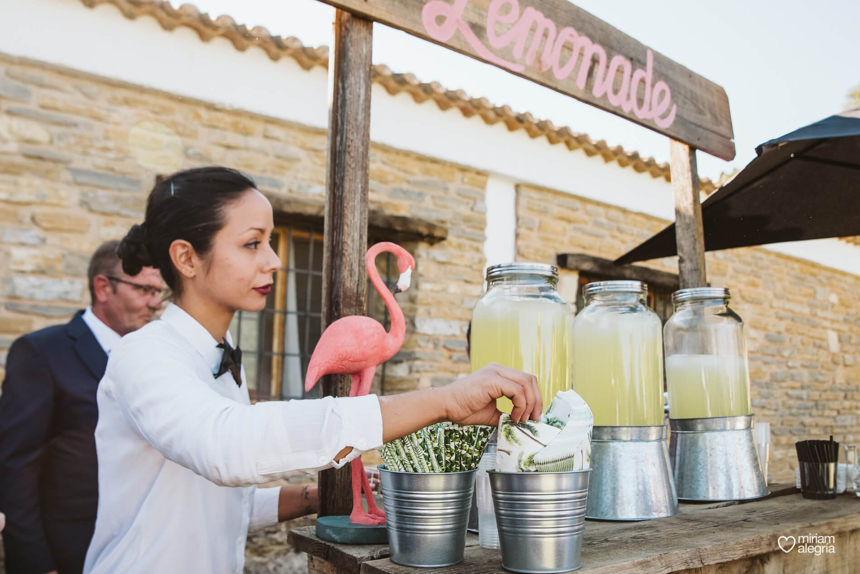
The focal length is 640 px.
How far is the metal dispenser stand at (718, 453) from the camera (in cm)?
190.9
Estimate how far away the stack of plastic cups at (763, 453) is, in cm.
229.5
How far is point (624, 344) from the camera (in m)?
1.770
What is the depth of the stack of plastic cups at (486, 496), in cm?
141.0
